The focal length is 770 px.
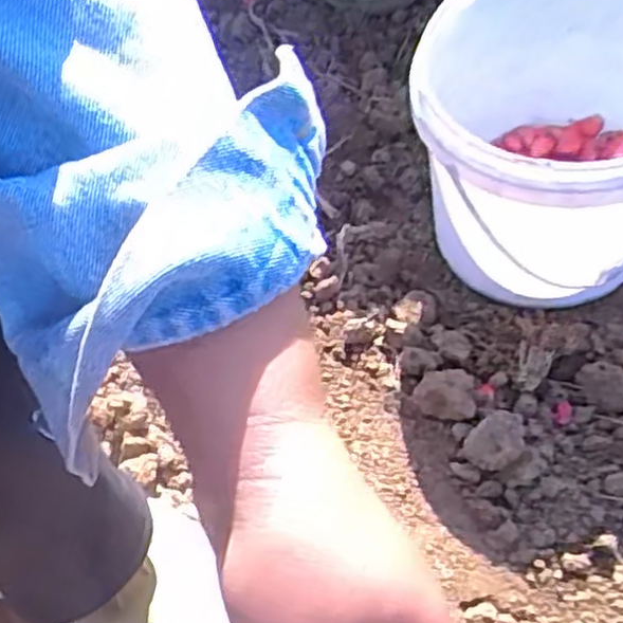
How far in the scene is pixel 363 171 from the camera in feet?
2.66

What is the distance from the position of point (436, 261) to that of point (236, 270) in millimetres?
537

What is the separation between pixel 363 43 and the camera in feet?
3.04

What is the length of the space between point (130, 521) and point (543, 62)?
543 millimetres

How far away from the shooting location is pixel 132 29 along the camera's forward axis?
21.9cm

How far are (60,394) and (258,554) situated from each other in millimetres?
75

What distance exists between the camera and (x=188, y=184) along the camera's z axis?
20.7cm

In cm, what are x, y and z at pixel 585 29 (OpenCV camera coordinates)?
(22.3, -23.1, 68.6)

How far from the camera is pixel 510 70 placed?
735 millimetres

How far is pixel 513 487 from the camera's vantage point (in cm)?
58.9

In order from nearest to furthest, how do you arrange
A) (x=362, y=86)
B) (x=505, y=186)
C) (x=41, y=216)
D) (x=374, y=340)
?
(x=41, y=216), (x=505, y=186), (x=374, y=340), (x=362, y=86)

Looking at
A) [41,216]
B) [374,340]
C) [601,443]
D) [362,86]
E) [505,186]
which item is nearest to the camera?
[41,216]

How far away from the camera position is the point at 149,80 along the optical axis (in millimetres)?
219

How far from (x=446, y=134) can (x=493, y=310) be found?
192 mm

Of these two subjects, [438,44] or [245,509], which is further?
[438,44]

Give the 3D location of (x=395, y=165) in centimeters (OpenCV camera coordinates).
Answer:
(8.3, -14.7, 81.7)

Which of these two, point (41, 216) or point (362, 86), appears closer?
point (41, 216)

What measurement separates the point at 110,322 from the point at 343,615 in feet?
0.34

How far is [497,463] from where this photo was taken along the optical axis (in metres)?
0.59

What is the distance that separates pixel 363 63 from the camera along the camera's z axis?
89.3 centimetres

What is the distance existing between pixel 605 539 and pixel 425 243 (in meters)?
0.31

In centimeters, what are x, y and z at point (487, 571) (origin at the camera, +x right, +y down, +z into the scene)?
(13.0, 19.5, 57.6)
